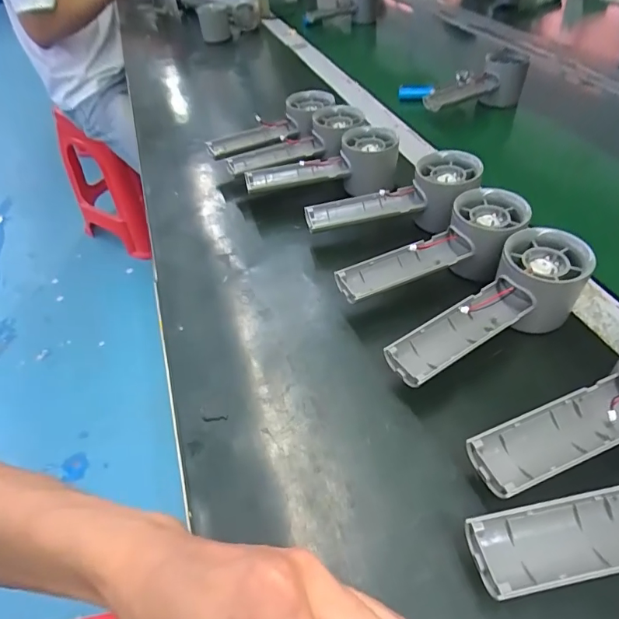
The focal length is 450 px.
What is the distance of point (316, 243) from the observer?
44.0cm

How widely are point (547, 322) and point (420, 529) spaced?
7.05 inches

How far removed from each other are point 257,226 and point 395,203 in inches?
5.49

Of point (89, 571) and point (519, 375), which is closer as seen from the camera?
point (89, 571)

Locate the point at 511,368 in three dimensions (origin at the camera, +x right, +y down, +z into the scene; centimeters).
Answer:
(15.0, 4.4, 33.1)

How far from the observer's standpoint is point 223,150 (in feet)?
1.65

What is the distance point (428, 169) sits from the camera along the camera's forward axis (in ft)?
1.35

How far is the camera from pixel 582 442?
0.832 ft

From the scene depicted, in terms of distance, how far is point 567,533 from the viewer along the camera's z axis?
217mm

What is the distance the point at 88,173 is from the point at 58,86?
353 millimetres

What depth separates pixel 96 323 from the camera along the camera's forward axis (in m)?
1.30

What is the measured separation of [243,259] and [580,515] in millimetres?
313

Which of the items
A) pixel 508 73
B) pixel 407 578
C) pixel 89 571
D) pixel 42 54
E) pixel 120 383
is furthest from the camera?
pixel 120 383

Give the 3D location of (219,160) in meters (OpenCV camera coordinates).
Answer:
(-0.101, -0.168, 0.503)

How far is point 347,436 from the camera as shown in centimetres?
27.9

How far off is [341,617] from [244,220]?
1.218 ft

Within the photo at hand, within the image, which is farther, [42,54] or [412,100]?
[42,54]

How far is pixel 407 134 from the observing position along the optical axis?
0.59 m

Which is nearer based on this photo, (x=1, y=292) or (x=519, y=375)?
(x=519, y=375)

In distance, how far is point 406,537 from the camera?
23.8 centimetres

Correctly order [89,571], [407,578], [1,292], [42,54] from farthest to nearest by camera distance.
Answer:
[1,292] → [42,54] → [407,578] → [89,571]

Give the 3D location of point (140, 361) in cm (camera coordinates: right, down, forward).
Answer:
(-49.2, 15.0, 129.5)

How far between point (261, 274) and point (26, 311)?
1.23 m
